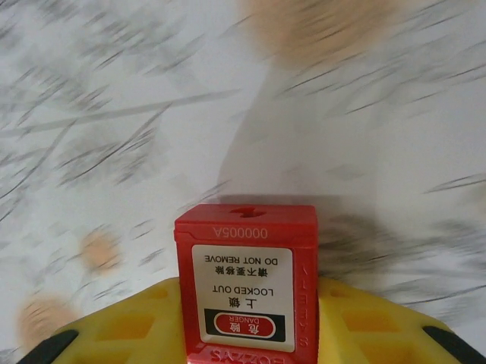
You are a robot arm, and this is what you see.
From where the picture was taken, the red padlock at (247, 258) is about 8cm away.
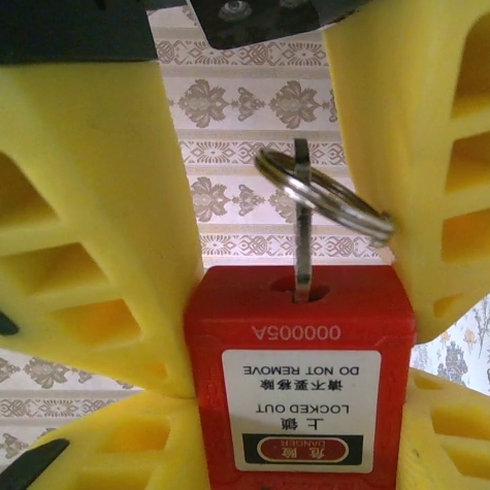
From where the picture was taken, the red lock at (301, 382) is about 7cm away.
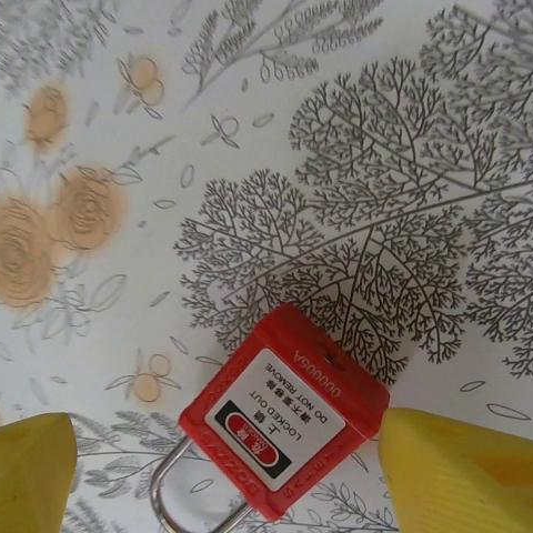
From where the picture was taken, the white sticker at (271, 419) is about 11cm away.
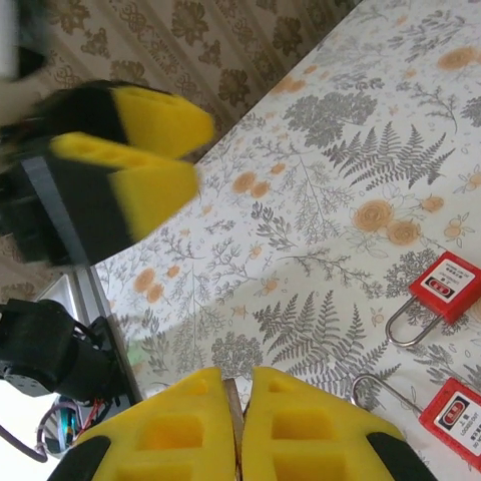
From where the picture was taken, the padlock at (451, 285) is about 30cm away.
